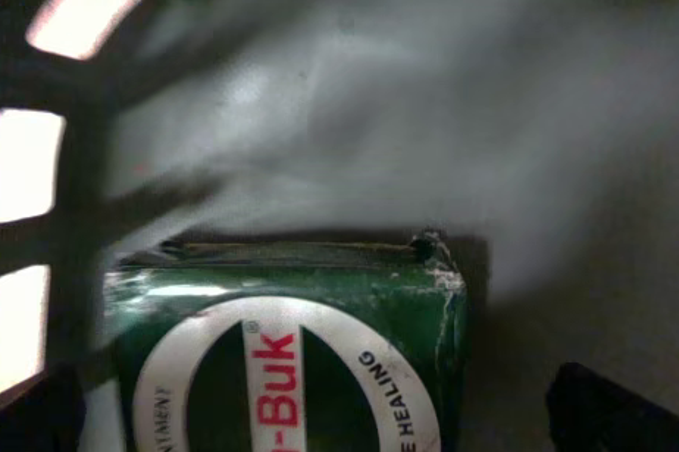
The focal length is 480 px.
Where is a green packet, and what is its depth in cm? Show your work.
Position in the image: (288, 348)
Endpoints: (118, 372), (462, 358)
Apparent size = √((462 − 118)² + (372 − 358)²) = 344 px
Real size ≈ 6.0 cm
Distance from the camera = focal length × real size ÷ apparent size = 480 × 6.0 ÷ 344 = 8.4 cm
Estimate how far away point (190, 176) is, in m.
0.103
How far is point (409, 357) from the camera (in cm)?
7.9
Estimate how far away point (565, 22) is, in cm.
8.6
